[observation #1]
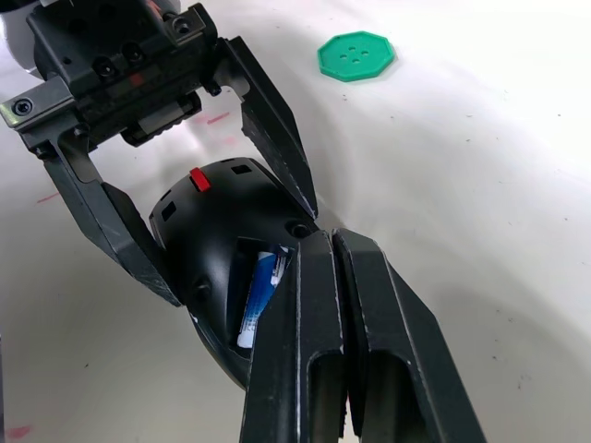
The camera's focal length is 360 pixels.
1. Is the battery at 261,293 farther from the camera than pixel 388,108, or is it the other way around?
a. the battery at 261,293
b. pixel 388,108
b.
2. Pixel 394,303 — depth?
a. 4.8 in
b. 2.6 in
b.
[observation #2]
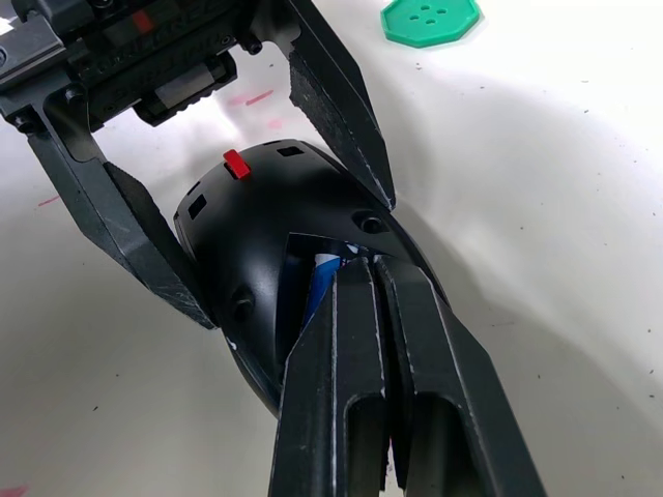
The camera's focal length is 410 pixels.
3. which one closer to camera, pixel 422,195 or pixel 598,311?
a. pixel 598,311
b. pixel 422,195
a.
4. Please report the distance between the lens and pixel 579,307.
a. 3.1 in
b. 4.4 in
b.
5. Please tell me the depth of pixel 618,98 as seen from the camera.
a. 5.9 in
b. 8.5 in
a.
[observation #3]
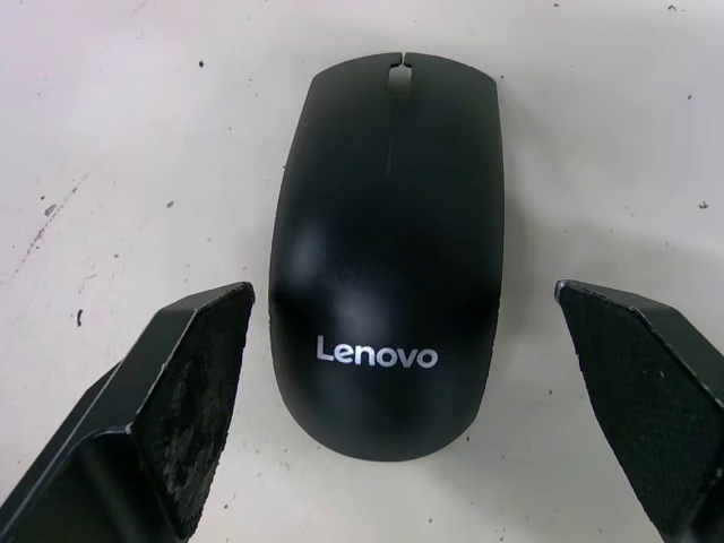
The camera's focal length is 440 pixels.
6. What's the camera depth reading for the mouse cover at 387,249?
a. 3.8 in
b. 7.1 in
a.
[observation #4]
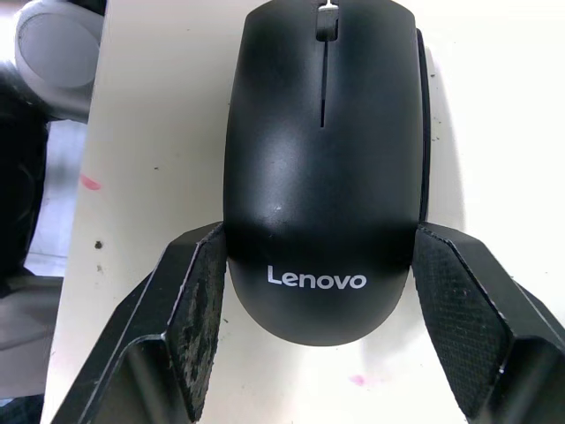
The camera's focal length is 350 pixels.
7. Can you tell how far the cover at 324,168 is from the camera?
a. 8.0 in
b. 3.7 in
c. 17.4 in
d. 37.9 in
b.
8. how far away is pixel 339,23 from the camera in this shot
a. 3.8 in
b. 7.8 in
a.
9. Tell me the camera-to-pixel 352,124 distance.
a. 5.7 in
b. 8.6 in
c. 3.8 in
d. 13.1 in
c.
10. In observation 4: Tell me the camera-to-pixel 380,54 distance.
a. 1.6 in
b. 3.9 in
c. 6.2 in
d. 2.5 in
b.
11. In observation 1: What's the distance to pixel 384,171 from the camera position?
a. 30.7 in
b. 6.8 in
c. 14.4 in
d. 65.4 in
b.
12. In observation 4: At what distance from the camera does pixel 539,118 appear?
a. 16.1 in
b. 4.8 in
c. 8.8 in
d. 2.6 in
b.
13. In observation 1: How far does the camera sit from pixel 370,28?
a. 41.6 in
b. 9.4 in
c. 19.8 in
b.
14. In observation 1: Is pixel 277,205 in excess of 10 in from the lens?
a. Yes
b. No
b.
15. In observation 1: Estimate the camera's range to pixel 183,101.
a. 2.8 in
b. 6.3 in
b.
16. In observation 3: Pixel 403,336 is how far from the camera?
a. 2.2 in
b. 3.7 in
b.
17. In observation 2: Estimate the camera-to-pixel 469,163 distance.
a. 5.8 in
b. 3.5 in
a.
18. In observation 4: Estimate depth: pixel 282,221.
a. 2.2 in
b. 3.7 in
b.
